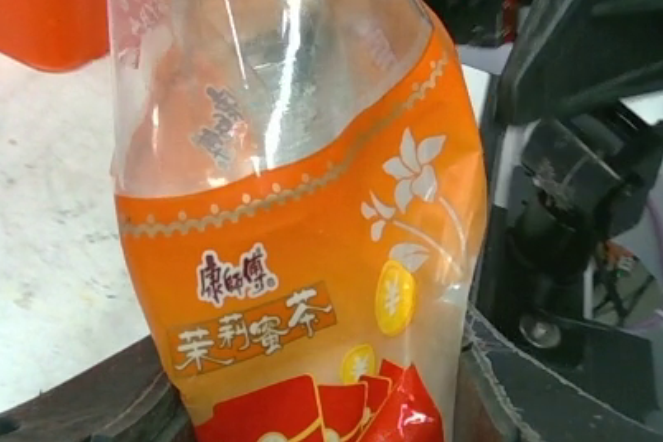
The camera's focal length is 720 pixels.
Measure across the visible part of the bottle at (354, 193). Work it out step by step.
Physical span ≈ 5.4 cm
Edges: (121, 224), (484, 176)
Span in pixels = √((484 - 121)² + (224 - 176)²) = 366 px
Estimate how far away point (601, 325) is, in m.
0.531
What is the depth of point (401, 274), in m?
0.102
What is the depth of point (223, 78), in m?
0.092
